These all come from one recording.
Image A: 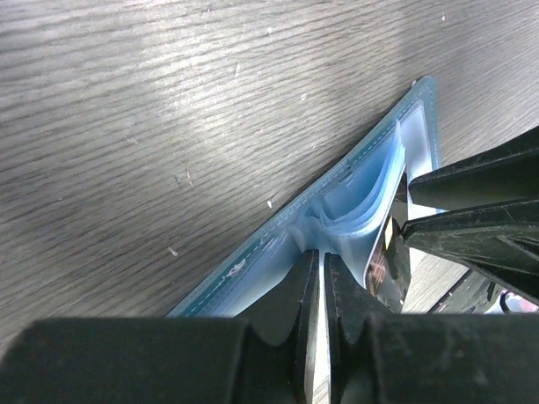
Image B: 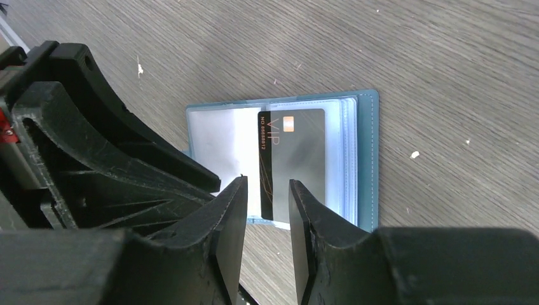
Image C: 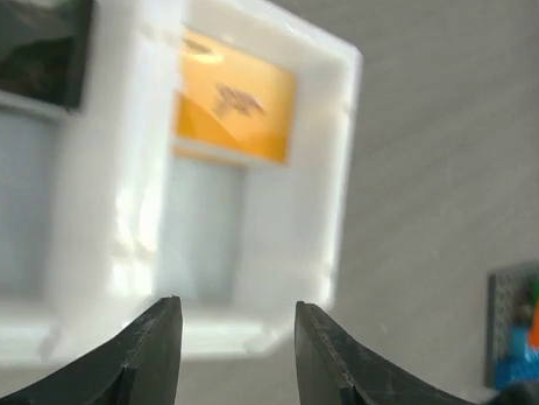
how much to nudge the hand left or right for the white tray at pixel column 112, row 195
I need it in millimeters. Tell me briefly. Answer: From here, 49 mm left.
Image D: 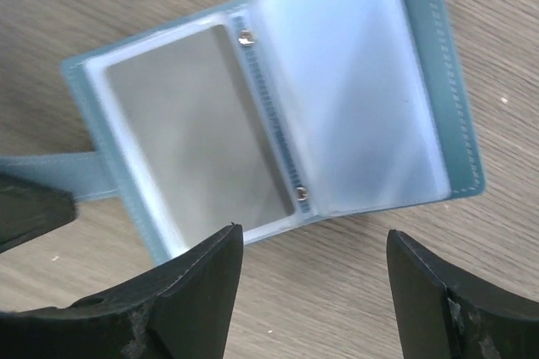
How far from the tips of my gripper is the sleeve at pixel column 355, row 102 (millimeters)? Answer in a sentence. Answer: The fingertips are 57 mm from the sleeve at pixel column 355, row 102.
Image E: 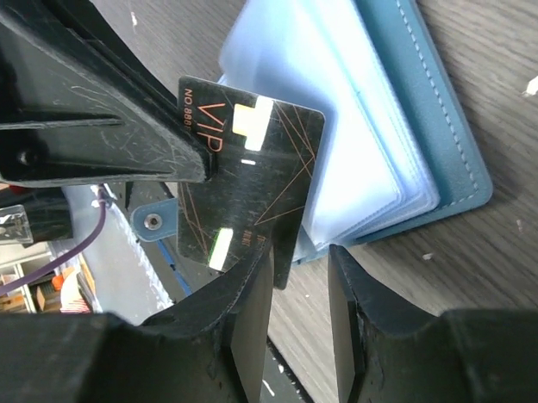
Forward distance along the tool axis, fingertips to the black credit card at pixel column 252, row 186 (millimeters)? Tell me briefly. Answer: Looks like 16 mm.
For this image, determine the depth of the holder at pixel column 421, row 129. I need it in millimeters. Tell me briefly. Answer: 110 mm.
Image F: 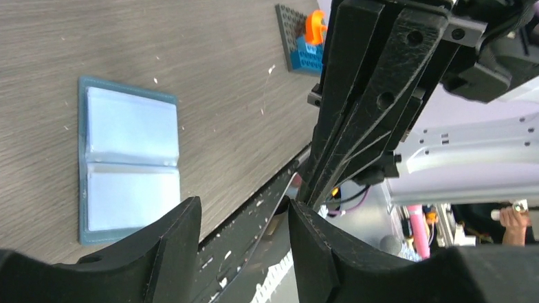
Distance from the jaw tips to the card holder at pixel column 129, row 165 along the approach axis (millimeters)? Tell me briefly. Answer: Estimated 108 mm.
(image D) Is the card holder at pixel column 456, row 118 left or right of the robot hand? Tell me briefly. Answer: Confirmed: right.
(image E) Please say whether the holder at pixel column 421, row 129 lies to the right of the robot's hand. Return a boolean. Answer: true
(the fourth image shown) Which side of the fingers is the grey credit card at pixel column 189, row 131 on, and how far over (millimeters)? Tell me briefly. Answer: Maybe 54 mm left.
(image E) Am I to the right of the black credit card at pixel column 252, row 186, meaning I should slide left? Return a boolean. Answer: true
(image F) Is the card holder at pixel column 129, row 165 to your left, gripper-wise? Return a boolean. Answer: true
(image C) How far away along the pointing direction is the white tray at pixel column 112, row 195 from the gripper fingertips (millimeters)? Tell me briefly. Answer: 60 mm from the fingertips.
